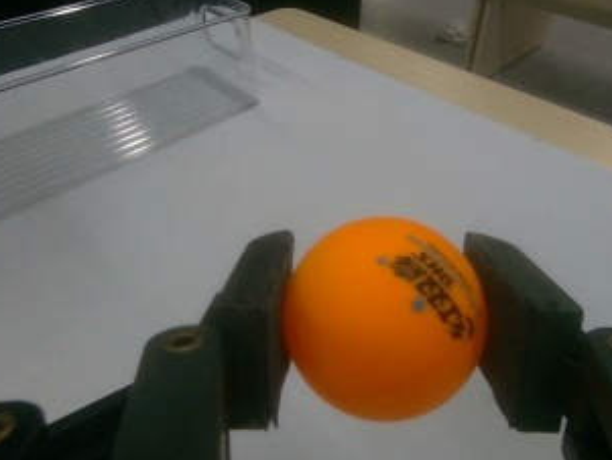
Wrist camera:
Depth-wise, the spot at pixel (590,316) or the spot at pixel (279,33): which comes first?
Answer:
spot at pixel (590,316)
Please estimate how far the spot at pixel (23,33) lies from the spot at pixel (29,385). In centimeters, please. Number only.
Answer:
25
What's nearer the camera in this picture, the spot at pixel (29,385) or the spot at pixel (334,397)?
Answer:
spot at pixel (334,397)
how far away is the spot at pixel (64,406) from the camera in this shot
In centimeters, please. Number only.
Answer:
19
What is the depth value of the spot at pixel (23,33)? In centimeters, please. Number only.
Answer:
32
